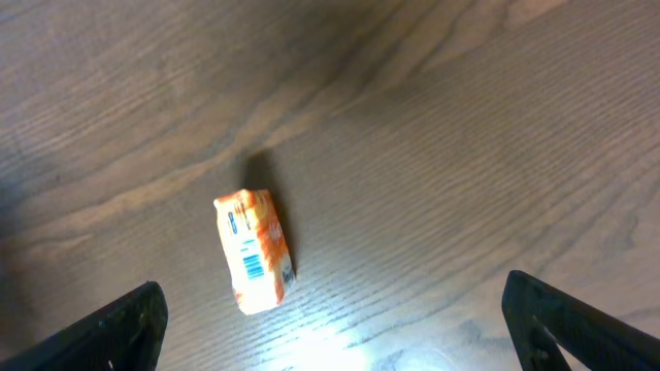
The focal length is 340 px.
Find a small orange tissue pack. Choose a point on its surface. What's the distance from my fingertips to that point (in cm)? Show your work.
Where the fingertips would meet: at (326, 306), depth ≈ 9.5 cm
Small orange tissue pack: at (255, 247), depth ≈ 20.5 cm
Ahead = object depth - fingertip depth = 20.5 - 9.5 = 11.0 cm
Right of the fingertips ≈ -4.4 cm
Down from the fingertips ≈ 0.4 cm
Straight-line distance = √(ahead² + right² + down²) = √(11.0² + (-4.4)² + 0.4²) = 11.9 cm
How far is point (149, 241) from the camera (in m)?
0.27
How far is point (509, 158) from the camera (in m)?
0.24
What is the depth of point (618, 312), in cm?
23.6
